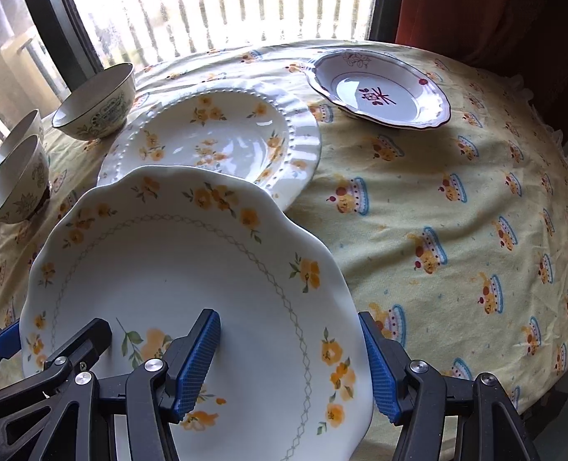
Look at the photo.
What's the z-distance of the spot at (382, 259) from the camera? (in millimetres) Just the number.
185
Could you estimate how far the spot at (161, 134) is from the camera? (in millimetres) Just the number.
231
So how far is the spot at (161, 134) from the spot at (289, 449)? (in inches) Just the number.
11.1
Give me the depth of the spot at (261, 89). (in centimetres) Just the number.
23.0
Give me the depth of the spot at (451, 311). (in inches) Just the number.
6.5
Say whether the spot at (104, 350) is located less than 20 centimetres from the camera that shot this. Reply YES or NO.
YES.
